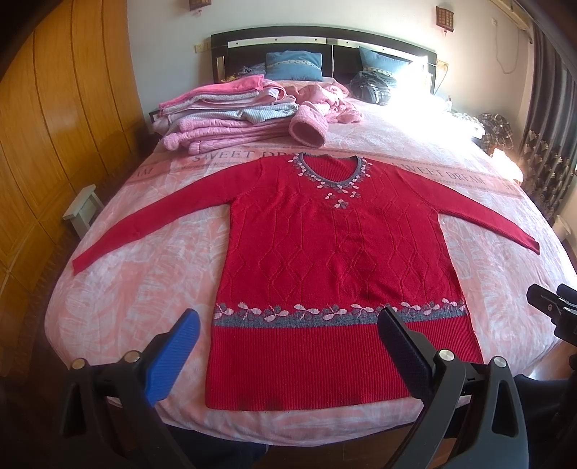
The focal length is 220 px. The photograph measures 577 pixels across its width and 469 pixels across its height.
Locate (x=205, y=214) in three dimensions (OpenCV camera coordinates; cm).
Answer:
(-16.2, -5.9, 41.0)

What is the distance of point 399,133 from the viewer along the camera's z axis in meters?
0.756

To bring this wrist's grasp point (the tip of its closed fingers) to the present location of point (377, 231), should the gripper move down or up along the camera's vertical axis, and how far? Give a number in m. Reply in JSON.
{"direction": "up", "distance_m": 0.058}

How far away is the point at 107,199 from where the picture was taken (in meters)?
1.326

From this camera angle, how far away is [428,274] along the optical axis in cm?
31.2

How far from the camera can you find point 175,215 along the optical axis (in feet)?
1.350

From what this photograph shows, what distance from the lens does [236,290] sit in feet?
0.987

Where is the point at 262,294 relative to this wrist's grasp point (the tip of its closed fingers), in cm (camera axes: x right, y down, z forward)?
(-3.5, 3.3, 16.8)

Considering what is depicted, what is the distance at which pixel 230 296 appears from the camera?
0.295 m

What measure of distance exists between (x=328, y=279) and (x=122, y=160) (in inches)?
81.31

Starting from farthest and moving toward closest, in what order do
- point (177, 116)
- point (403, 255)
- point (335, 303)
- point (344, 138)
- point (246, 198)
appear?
point (344, 138) → point (177, 116) → point (246, 198) → point (403, 255) → point (335, 303)

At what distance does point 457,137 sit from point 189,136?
1285 millimetres

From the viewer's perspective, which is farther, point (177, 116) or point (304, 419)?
point (177, 116)

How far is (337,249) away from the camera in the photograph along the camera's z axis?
0.348 metres

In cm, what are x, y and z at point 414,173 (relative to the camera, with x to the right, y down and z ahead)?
(35.9, -20.4, 53.2)

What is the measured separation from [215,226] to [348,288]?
0.256m

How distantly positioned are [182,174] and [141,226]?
0.204 m

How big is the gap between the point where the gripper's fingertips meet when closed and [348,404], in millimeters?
177

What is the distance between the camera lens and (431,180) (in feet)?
1.644

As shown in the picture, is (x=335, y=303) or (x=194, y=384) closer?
(x=194, y=384)

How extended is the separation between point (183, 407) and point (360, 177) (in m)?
0.553

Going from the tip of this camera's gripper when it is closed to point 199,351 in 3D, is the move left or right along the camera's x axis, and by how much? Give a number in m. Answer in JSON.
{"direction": "left", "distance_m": 0.113}

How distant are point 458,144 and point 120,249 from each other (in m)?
1.360

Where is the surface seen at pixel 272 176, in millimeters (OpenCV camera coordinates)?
(-37, -161, 499)

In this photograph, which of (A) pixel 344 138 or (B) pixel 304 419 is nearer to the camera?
(B) pixel 304 419

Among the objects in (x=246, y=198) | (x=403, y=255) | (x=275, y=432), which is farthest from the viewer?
(x=246, y=198)

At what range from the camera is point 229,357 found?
239 millimetres
